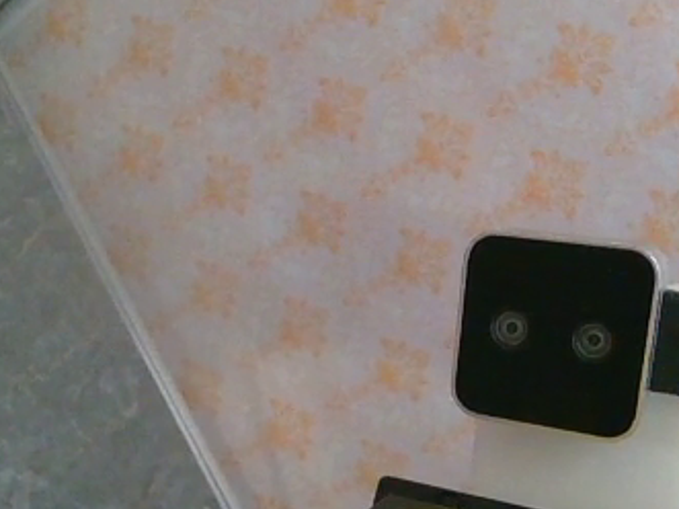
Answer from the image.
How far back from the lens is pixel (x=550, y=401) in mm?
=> 171 mm.
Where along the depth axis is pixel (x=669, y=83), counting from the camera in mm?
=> 582 mm.
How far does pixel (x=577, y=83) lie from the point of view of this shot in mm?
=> 608 mm.
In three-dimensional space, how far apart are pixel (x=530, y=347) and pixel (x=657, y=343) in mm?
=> 27 mm.
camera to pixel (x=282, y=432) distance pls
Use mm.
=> 727 mm.
